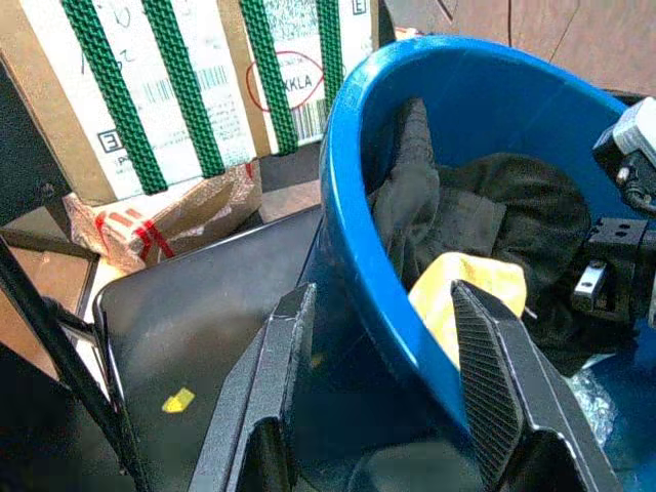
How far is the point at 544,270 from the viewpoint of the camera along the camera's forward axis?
11.02 inches

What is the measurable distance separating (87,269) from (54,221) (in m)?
0.12

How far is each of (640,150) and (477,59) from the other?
12.8cm

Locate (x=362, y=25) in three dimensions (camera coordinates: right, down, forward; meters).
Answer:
(0.020, -0.160, 0.305)

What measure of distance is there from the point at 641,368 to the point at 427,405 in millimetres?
230

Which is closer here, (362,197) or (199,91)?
(362,197)

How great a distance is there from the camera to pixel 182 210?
2.546 feet

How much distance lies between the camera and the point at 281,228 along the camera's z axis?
1.926 ft

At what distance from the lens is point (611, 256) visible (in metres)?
0.26

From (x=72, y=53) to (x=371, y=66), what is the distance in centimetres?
16.4

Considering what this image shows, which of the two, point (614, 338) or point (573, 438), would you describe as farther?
point (614, 338)

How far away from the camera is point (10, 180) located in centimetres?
31.2

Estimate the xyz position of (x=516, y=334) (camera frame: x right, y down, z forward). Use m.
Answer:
(0.036, 0.018, 0.083)

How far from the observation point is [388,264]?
148mm

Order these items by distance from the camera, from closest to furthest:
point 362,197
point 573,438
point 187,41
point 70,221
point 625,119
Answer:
1. point 573,438
2. point 362,197
3. point 625,119
4. point 187,41
5. point 70,221

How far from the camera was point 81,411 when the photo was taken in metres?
0.42

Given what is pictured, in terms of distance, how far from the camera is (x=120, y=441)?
1.346ft

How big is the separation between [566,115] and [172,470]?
1.523 ft

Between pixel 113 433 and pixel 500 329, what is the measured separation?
17.65 inches

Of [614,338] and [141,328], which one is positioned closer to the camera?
[614,338]

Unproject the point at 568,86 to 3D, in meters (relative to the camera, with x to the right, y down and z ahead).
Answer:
(0.176, -0.119, 0.315)

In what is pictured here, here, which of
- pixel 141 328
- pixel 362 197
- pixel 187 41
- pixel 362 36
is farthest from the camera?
pixel 141 328

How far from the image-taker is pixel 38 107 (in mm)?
229
